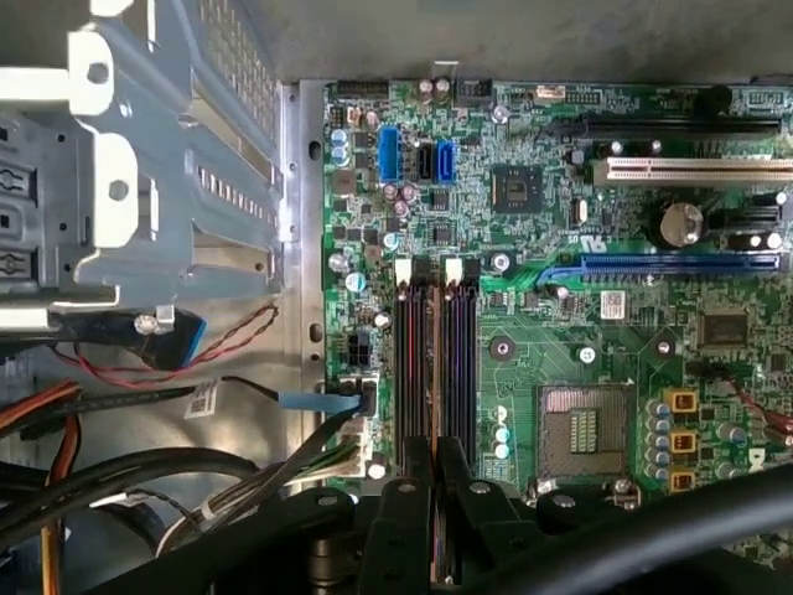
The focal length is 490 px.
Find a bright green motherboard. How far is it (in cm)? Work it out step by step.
Location: (617, 340)
Endpoints: (557, 86), (557, 482)
Size in the image = 482 - 86 = 396 px
Actual size: about 18.1 cm
Depth = focal length * actual size / size in the image = 490 * 18.1 / 396 = 22.4 cm
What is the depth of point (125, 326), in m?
0.16
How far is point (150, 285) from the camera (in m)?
0.10
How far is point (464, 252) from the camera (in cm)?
22.1
